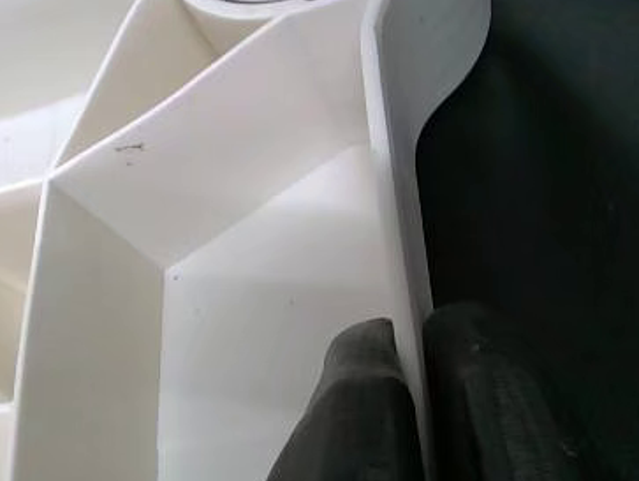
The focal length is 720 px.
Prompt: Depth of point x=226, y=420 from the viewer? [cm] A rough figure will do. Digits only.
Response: 14

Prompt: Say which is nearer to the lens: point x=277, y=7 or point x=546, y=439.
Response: point x=546, y=439

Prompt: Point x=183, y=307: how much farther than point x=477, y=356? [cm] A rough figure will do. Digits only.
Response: 8

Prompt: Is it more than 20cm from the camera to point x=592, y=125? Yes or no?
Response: no

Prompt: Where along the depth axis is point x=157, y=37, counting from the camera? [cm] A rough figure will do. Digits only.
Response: 16

